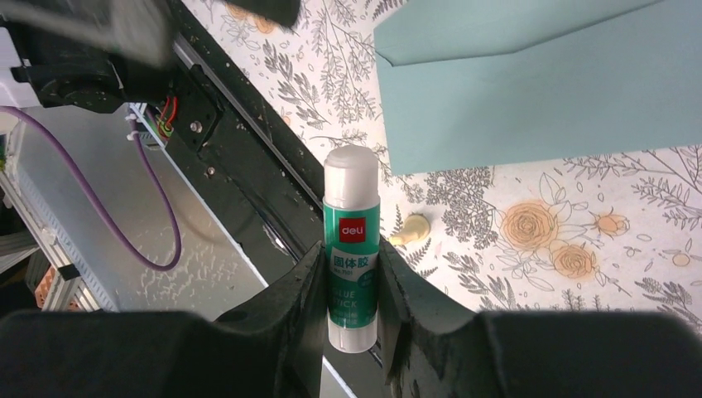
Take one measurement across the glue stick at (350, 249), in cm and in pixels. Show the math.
Physical size: about 1.8 cm
Edge pixels: (325, 249), (378, 249)
Size in the image = 378 - 325 = 53 px
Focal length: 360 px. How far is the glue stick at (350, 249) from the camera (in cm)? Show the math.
Distance = focal length * physical size / size in the image = 360 * 1.8 / 53 = 12.2 cm
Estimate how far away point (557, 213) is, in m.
0.28
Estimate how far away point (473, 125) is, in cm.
29.0
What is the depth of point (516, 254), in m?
0.30
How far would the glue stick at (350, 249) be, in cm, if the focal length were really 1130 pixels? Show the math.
Distance = focal length * physical size / size in the image = 1130 * 1.8 / 53 = 38.4 cm
